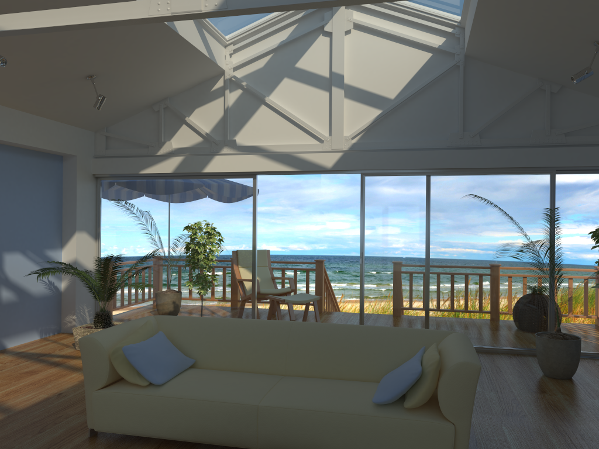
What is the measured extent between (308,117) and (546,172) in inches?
106

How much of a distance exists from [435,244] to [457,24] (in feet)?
7.97

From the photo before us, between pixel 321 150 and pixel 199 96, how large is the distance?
173 cm

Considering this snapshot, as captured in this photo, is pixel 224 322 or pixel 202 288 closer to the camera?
pixel 224 322

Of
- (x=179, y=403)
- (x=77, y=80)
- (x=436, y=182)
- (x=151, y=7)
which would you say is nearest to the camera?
(x=151, y=7)

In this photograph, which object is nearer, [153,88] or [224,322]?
[224,322]

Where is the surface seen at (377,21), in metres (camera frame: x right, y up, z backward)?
(0.90, 2.34, -5.97)

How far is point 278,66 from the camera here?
624 centimetres

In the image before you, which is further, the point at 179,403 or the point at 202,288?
the point at 202,288

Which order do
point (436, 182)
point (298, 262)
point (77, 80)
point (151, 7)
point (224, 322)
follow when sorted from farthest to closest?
point (298, 262)
point (436, 182)
point (77, 80)
point (224, 322)
point (151, 7)

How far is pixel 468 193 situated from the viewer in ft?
18.7

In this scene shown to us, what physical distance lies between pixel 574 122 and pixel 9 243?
20.3 feet

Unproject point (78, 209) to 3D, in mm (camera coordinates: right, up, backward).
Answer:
(-2752, 185, -6447)

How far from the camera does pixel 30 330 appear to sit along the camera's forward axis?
5954mm

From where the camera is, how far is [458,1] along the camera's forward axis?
5.22 meters

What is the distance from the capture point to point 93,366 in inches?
128

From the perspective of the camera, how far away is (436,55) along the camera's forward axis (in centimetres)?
582

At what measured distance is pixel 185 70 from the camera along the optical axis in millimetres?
5964

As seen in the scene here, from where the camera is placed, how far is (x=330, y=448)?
2857mm

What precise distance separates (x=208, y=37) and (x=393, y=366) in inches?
167

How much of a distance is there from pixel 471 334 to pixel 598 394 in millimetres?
1562

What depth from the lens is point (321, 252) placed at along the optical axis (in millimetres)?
12682

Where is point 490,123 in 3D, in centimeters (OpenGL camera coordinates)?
(207, 110, -562)
